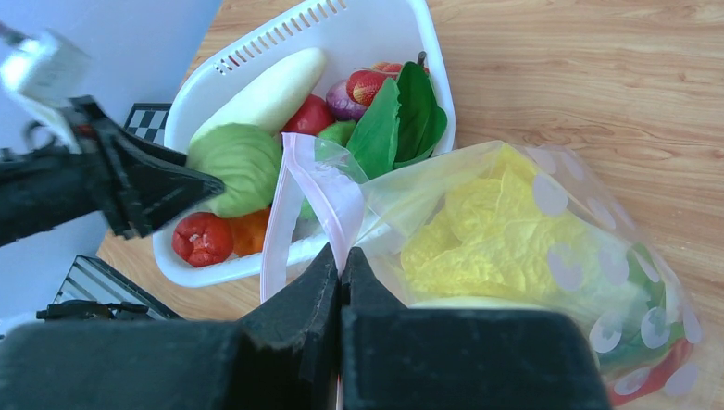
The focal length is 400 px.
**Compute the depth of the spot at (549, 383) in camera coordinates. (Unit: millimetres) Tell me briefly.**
About 30 millimetres from the camera.

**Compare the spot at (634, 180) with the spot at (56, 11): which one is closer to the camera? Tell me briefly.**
The spot at (634, 180) sits closer.

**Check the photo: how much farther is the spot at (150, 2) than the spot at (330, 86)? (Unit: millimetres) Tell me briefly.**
About 257 millimetres further away.

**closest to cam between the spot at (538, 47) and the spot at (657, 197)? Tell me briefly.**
The spot at (657, 197) is nearer the lens.

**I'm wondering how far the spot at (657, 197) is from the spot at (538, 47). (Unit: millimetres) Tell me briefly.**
The distance is about 211 millimetres.

